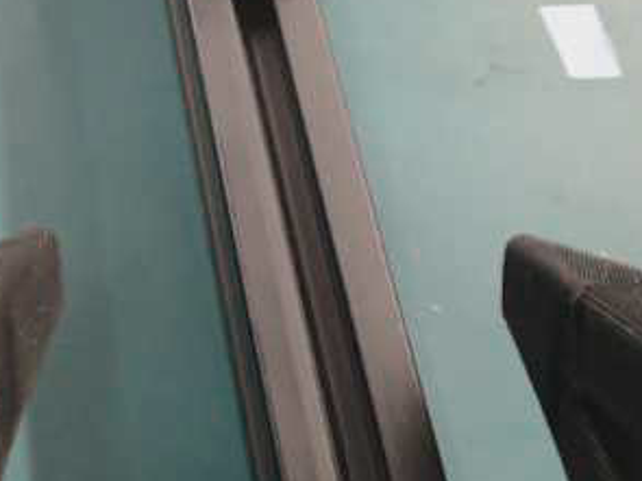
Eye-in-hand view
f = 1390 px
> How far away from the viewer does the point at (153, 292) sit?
Around 20.9 centimetres
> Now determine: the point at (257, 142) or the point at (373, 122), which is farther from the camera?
The point at (373, 122)
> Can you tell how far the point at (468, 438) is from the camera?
Around 20.4 centimetres
